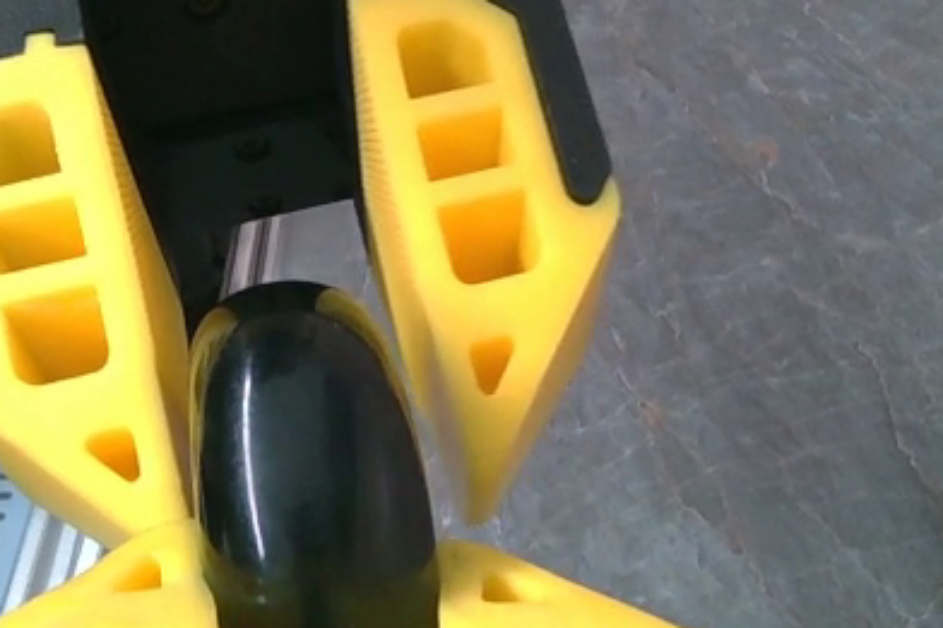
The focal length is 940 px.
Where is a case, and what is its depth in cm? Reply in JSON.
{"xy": [309, 441], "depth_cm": 7.6}
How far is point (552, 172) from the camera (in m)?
0.108
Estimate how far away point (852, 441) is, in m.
0.388
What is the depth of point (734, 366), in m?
0.423
